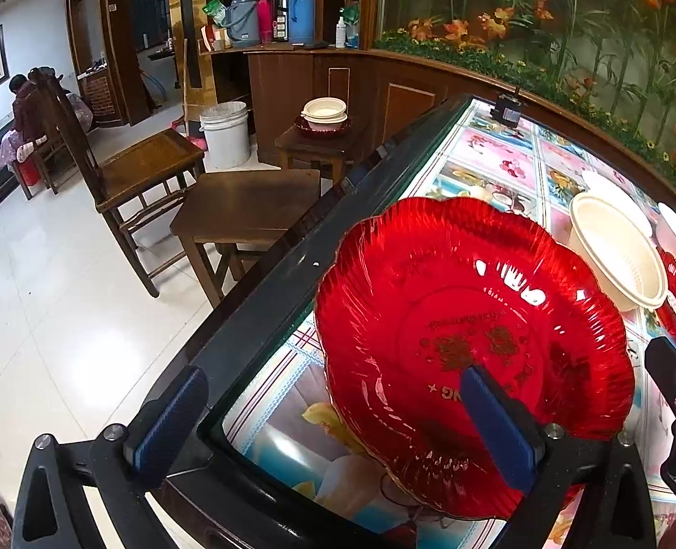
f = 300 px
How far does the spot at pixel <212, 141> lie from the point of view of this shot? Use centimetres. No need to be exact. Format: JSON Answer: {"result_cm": 157}
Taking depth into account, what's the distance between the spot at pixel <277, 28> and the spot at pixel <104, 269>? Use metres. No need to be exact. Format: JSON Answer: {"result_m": 1.59}
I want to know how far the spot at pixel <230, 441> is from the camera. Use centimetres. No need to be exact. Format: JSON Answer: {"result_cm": 13}
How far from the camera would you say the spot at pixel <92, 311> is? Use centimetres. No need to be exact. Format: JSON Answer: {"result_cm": 99}
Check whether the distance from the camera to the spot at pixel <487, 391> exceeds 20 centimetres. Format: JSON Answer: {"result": false}
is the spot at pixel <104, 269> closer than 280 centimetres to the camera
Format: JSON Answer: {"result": true}
